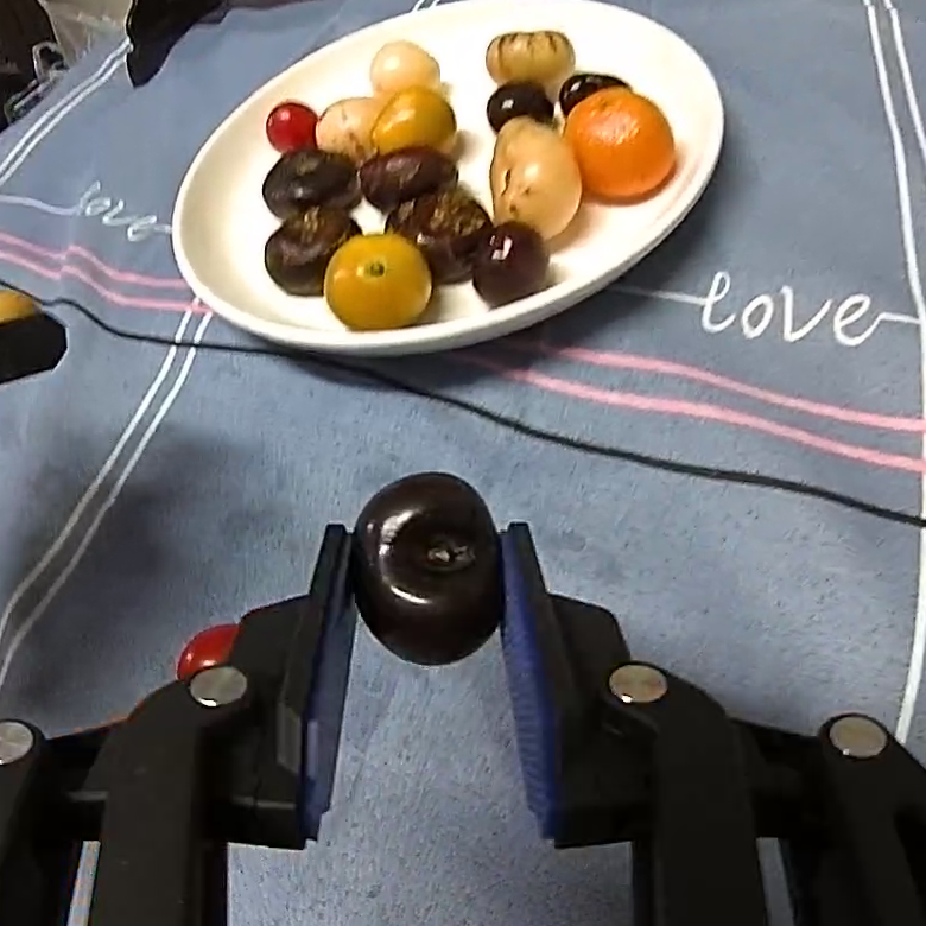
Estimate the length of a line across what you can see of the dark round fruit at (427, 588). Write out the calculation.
Physical size ≈ 3.2 cm
Endpoints: (427, 473), (427, 666)
Apparent size = 666 - 473 = 193 px
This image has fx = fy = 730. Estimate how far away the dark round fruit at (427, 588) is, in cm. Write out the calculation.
Distance = focal length · physical size / apparent size = 730 · 3.2 / 193 = 12.1 cm
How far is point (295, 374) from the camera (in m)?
0.29
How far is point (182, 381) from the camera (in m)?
0.31
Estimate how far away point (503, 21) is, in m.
0.38
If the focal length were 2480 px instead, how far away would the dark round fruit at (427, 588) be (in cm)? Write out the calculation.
Distance = focal length · physical size / apparent size = 2480 · 3.2 / 193 = 41.1 cm
